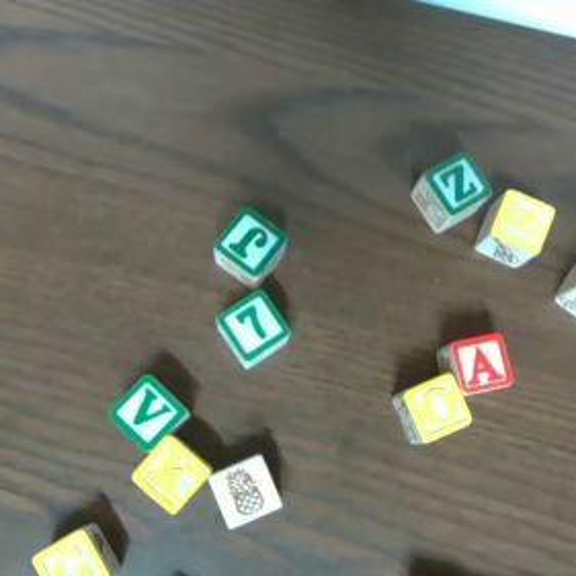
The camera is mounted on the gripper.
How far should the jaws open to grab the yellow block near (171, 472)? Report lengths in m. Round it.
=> That'd be about 0.03 m.
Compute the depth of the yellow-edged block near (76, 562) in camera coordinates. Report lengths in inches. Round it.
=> Maybe 13 in.
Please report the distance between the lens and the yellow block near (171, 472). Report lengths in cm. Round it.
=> Close to 34 cm.
